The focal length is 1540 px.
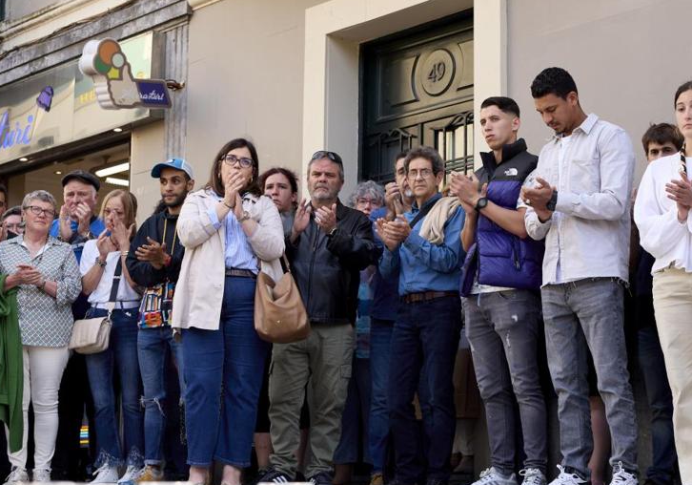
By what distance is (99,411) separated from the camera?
9848 millimetres

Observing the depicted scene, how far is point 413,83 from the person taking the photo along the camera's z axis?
11.9 meters

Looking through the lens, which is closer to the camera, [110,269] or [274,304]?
[274,304]

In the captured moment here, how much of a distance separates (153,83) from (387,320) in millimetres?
4958

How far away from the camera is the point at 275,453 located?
8.86 meters

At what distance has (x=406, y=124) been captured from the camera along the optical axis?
466 inches

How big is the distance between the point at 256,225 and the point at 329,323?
774 mm

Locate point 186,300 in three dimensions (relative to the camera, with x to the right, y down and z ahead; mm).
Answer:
(-893, 323, 8632)

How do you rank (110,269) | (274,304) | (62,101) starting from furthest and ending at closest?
(62,101) > (110,269) > (274,304)

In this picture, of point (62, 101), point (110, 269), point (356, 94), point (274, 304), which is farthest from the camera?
point (62, 101)

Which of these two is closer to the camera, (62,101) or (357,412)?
(357,412)

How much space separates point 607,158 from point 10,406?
426 cm

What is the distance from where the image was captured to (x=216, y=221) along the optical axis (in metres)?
8.57

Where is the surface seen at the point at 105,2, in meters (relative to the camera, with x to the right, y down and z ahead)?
(-2.22, -2.22, 14.28)

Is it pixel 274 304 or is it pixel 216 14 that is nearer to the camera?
pixel 274 304

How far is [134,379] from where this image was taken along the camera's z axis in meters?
9.65

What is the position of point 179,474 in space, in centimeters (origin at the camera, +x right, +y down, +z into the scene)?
(-104, 145, 962)

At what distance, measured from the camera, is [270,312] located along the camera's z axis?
8.45 m

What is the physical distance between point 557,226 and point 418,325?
116 cm

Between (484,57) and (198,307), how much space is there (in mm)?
3218

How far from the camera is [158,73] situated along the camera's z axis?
13564 millimetres

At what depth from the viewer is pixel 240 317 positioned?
8.73 meters

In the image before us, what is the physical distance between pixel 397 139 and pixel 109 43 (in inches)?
117
